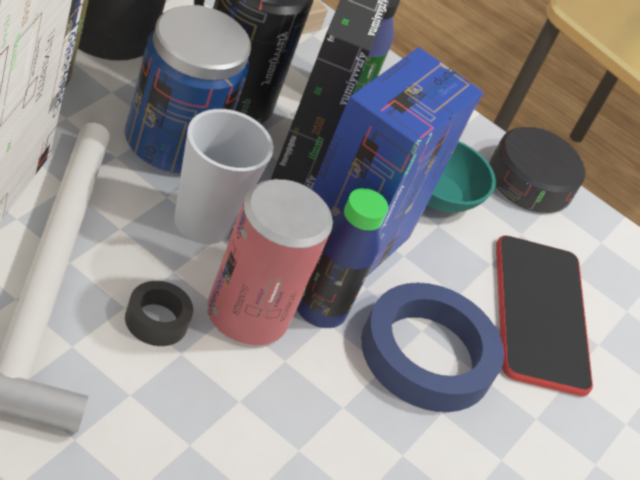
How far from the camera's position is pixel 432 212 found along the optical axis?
1.21 m

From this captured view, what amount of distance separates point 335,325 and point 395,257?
10.7cm

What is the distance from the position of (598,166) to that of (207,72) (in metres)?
1.74

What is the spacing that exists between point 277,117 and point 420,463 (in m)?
0.37

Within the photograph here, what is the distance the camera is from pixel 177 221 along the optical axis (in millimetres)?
1097

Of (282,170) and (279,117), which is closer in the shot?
(282,170)

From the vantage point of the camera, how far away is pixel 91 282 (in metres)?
1.04

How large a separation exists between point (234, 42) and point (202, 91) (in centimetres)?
5.0

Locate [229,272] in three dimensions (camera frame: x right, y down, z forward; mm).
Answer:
(-66, 24, 1000)

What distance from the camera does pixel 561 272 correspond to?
119.0 centimetres

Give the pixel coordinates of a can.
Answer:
(268, 261)

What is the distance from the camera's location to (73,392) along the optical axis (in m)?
0.93

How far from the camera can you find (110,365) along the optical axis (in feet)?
3.25

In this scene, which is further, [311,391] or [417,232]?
[417,232]

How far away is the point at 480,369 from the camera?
106.1cm

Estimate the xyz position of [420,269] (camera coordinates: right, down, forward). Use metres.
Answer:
(0.085, 0.025, 1.152)

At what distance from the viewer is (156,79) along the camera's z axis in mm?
1079

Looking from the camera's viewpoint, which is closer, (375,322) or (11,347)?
(11,347)
